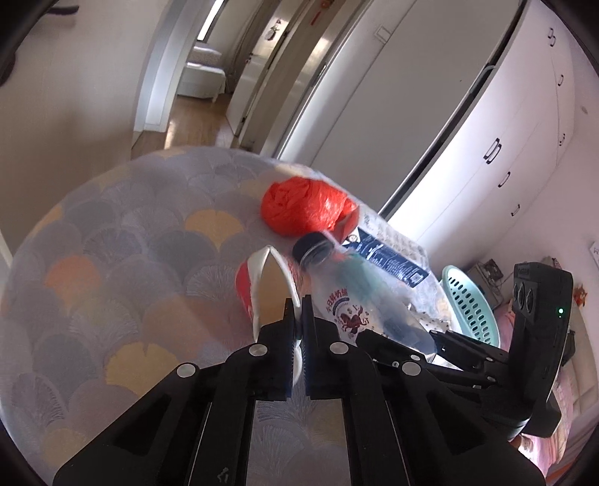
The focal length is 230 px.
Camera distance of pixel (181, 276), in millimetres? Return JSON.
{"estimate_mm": 164}
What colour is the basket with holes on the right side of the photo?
Light green
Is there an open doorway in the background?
Yes, there is.
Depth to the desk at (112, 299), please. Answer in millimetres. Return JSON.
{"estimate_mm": 121}
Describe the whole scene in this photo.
A black gripper reaches over a table covered with a scallop-patterned cloth in grey, yellow and orange. A clear bottle with a dark cap, a red plastic bundle, a red-and-white cup-like item and a green basket are on or near the table. White cabinets stand behind it, and an open doorway leads to another room.
